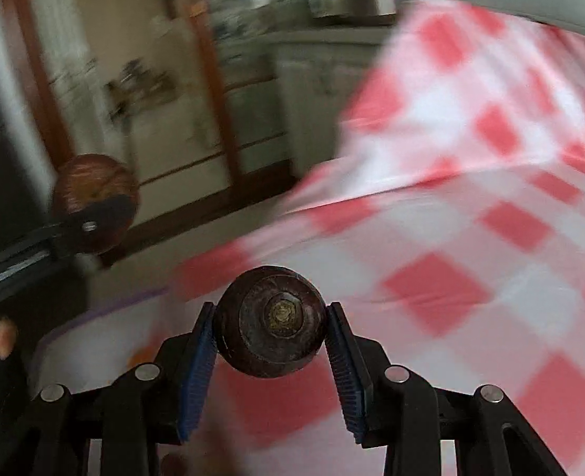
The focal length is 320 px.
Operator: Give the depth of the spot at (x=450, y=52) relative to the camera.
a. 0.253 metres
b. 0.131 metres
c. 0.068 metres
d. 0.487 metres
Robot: a.
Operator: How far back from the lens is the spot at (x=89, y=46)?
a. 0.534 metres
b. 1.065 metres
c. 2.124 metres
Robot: b.
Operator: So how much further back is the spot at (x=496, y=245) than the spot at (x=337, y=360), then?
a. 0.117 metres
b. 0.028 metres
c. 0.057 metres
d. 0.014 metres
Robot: a.
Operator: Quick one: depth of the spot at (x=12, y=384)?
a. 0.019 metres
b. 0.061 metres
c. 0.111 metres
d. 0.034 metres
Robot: c.
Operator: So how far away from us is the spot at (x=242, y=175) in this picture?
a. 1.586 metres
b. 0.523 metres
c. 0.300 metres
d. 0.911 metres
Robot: a.
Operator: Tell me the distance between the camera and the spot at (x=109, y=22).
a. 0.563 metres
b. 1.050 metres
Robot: b.
